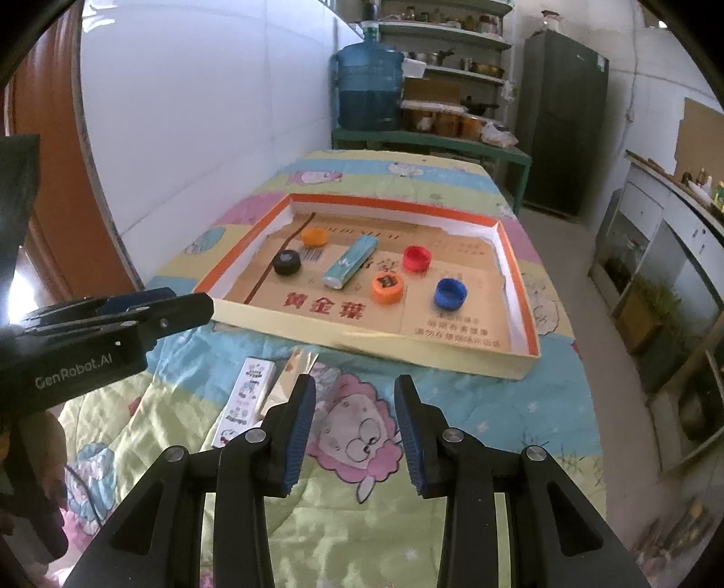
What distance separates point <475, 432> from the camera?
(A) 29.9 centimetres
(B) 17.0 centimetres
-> B
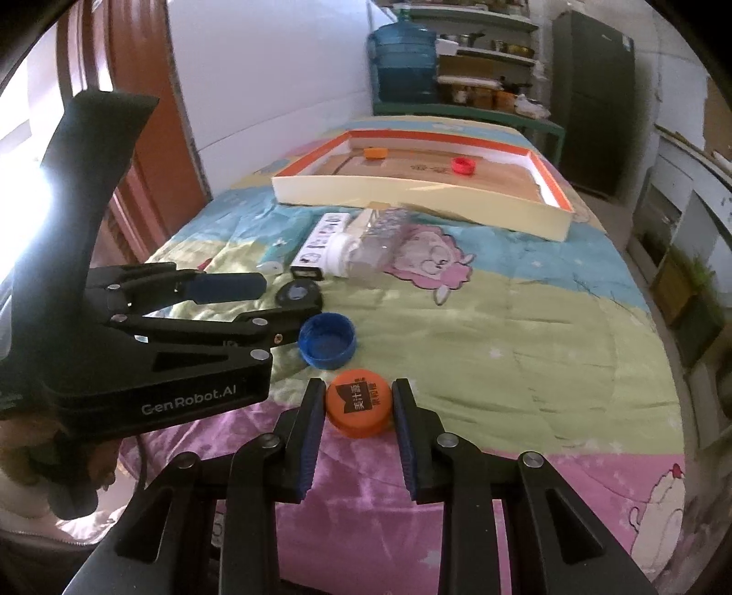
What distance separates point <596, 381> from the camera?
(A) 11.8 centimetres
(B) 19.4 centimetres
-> A
